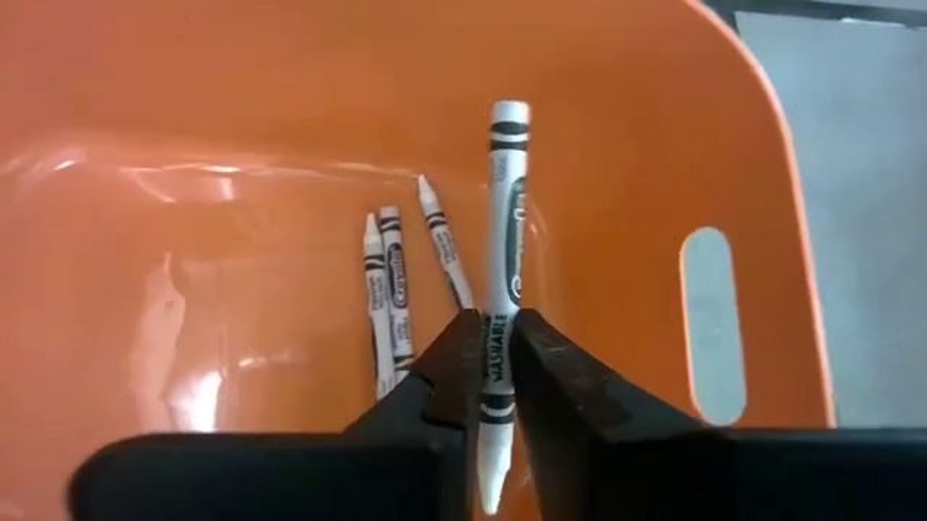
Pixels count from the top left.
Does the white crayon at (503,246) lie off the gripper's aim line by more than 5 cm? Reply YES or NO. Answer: NO
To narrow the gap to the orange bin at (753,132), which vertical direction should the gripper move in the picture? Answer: up
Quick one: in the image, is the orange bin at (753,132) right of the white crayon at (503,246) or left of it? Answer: right
